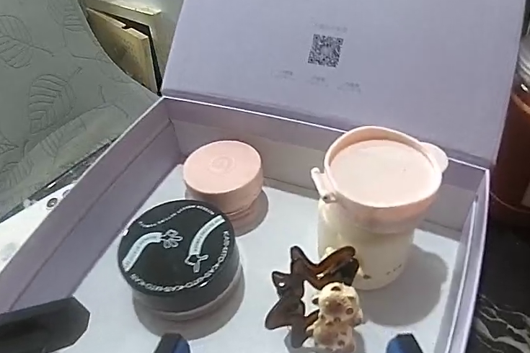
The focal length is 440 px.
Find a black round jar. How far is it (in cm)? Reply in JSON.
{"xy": [181, 266], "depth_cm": 22.8}
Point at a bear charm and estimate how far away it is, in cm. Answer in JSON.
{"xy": [324, 299], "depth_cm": 19.0}
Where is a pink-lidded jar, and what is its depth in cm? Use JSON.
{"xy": [223, 170], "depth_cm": 27.2}
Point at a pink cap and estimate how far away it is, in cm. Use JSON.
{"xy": [378, 204], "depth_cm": 19.5}
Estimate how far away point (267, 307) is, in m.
0.25
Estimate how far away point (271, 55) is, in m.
0.26
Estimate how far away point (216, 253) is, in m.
0.23
